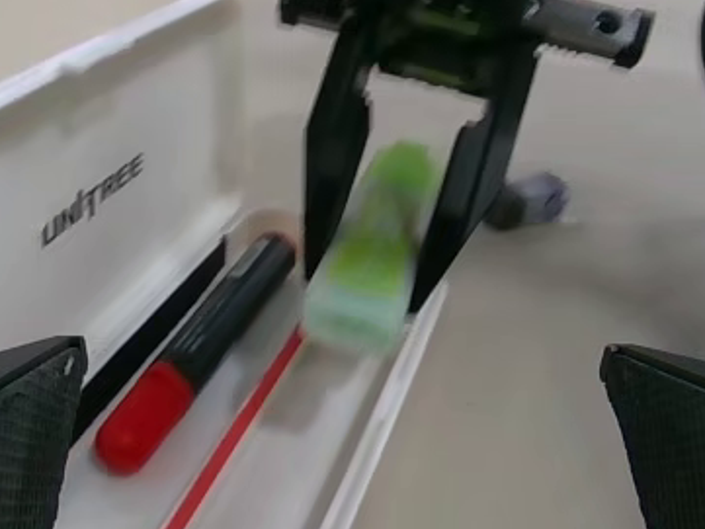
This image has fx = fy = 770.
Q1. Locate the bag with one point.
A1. not in the image

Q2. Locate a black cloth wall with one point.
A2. not in view

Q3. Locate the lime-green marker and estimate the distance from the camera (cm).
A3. 372,250, 23 centimeters

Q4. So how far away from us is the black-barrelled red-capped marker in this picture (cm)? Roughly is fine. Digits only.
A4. 23

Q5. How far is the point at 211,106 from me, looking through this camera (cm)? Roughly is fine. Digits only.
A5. 29

